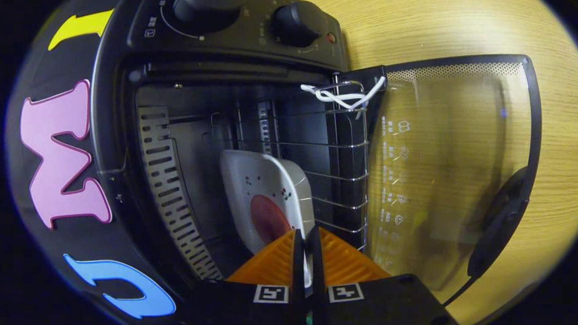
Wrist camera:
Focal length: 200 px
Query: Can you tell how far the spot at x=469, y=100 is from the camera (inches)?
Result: Close to 4.1 inches.
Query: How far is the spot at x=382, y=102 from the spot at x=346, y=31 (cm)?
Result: That's roughly 9.3 centimeters.
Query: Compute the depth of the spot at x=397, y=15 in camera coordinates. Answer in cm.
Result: Maybe 11.6 centimeters.
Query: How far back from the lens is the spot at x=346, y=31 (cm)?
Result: It's roughly 15.7 centimeters from the lens.
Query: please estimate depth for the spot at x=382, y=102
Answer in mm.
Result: Estimated at 156 millimeters.
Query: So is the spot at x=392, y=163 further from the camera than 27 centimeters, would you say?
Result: no
